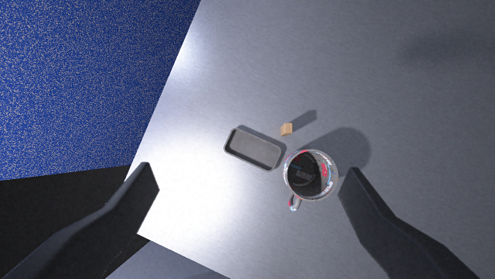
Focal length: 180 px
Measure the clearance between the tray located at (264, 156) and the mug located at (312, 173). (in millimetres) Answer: 12 mm
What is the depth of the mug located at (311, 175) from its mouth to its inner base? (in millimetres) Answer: 95 mm
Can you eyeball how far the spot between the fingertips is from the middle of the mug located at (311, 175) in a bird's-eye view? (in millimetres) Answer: 94 mm
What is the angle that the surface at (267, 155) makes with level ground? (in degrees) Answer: 0 degrees
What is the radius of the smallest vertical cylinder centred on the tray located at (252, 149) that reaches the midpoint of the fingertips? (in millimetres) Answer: 19 mm
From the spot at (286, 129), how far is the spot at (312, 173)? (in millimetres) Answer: 129 mm
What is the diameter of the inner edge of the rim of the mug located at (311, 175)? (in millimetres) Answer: 79 mm
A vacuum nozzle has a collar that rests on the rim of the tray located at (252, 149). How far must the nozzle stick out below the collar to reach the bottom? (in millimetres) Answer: 14 mm
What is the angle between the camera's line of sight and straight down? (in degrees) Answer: 5 degrees
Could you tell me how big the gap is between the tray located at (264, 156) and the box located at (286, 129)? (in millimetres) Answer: 24 mm
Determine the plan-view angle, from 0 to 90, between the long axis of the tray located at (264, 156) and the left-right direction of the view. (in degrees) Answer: 24 degrees
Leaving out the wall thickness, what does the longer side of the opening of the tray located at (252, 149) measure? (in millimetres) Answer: 111 mm
